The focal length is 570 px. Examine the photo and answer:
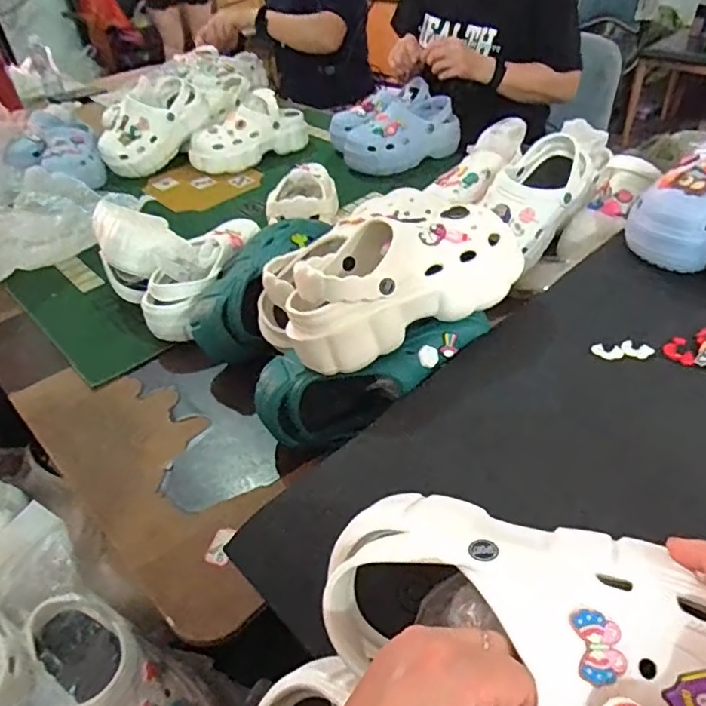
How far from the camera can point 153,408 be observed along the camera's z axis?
0.71 metres

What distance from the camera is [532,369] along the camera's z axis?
545 millimetres

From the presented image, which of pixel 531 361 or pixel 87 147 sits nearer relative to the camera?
pixel 531 361

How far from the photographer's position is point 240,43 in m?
1.67

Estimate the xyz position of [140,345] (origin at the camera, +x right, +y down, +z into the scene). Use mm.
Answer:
(-304, -11, 814)

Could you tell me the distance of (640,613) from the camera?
0.27 meters

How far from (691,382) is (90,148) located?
1.14 meters

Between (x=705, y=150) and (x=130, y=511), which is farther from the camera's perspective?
(x=705, y=150)

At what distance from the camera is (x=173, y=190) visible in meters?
1.15

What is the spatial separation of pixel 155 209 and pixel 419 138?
0.54m

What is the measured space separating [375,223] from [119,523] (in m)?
0.41

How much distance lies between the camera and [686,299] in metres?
0.62

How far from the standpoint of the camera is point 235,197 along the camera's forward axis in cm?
114.7

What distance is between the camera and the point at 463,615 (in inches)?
11.43

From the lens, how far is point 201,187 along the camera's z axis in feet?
3.81

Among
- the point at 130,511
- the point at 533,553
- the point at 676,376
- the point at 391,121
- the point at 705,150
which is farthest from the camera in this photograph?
the point at 391,121

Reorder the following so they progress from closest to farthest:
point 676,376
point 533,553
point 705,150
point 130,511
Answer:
point 533,553
point 676,376
point 130,511
point 705,150

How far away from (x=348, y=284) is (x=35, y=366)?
2.129 ft

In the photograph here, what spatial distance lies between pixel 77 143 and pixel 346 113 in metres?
0.55

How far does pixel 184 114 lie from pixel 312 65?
71.8 cm

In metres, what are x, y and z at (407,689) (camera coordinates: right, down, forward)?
(0.022, 0.135, 0.229)

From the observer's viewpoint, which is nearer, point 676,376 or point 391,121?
point 676,376

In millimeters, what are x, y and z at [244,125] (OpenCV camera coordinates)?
(-224, -472, 1179)
